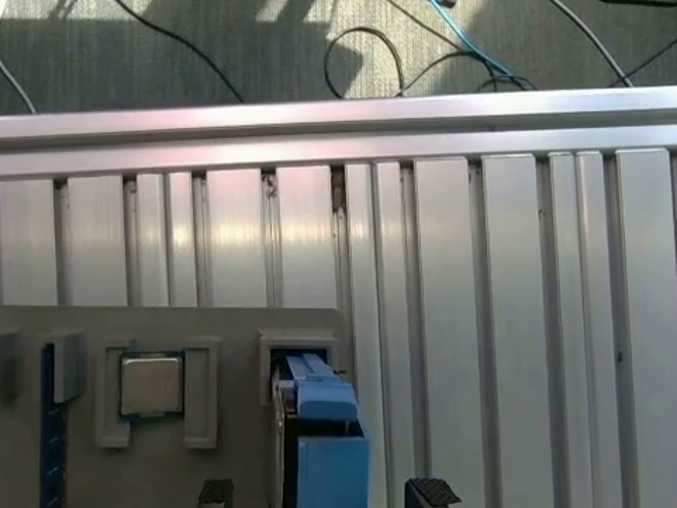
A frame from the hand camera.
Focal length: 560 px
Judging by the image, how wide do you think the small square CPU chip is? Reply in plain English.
Around 33 millimeters, I'd say.
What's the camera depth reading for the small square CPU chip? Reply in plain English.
It's 298 millimeters away.
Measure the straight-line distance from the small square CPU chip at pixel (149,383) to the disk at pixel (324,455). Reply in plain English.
That's roughly 162 millimeters.
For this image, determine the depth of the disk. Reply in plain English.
159 millimeters.
